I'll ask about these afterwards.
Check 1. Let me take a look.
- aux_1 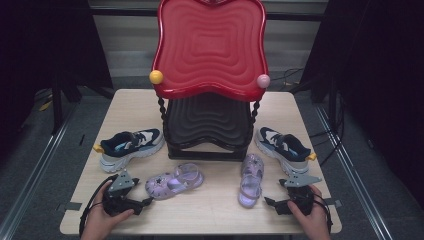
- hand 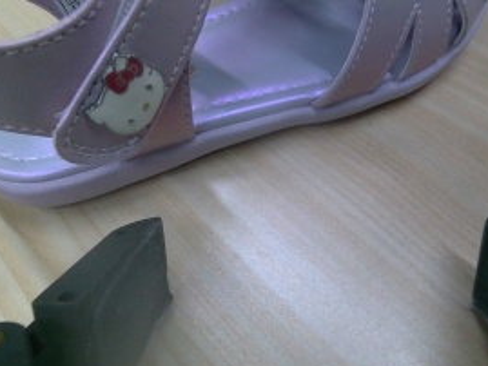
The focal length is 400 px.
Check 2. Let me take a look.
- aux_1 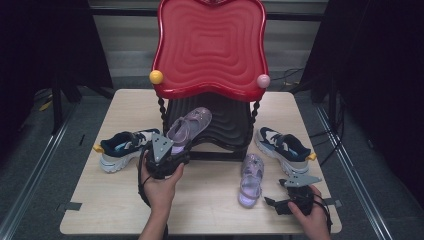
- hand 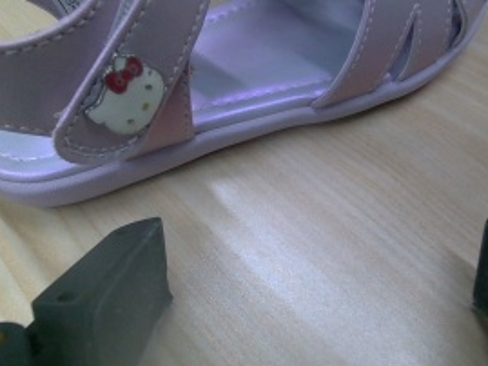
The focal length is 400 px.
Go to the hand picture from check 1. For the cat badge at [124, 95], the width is 1.1cm.
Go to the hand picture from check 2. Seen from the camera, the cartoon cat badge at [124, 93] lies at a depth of 7.7cm.
